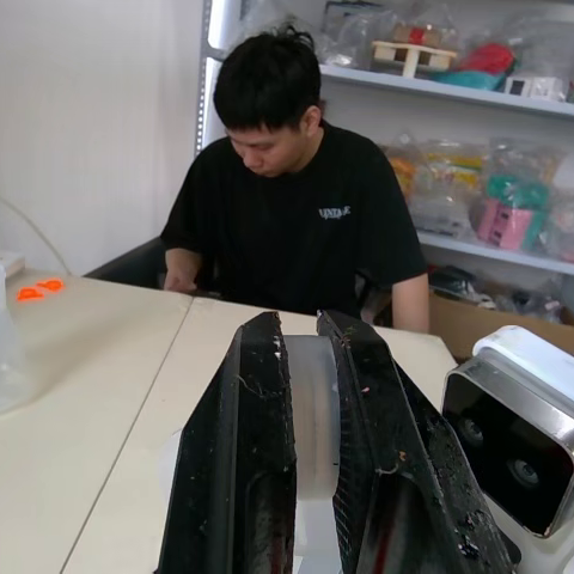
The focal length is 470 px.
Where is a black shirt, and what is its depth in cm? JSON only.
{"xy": [287, 239], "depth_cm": 100.3}
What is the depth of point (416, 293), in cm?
96.0
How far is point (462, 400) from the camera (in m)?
0.137
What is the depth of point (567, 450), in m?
0.110
